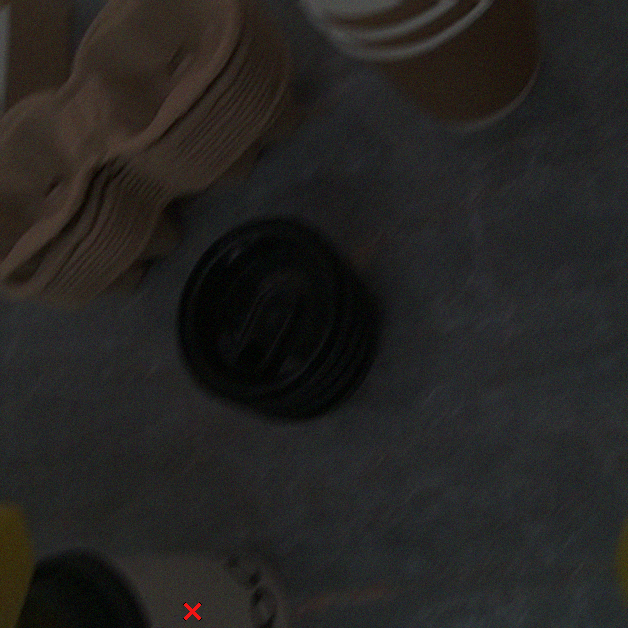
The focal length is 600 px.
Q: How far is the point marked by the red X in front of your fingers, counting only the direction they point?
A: 8.6 cm
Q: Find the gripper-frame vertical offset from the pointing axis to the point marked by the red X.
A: Down by 13.3 cm
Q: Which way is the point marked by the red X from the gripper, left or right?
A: Left
